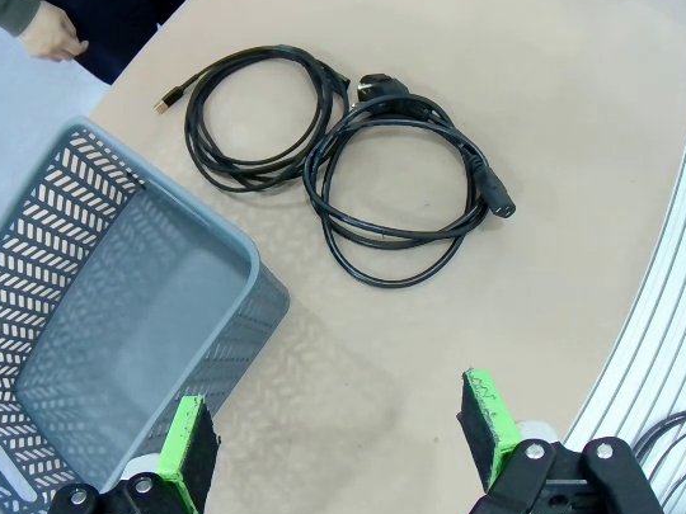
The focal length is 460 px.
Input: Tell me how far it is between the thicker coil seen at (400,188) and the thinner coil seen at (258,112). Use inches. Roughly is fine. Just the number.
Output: 6
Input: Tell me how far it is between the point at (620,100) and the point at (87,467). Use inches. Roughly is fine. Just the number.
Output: 26
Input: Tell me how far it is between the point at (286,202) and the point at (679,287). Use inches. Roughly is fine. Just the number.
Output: 15
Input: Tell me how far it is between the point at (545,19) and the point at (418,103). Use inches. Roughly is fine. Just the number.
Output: 8
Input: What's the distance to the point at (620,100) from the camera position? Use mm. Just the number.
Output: 392
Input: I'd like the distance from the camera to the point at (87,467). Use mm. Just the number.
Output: 372
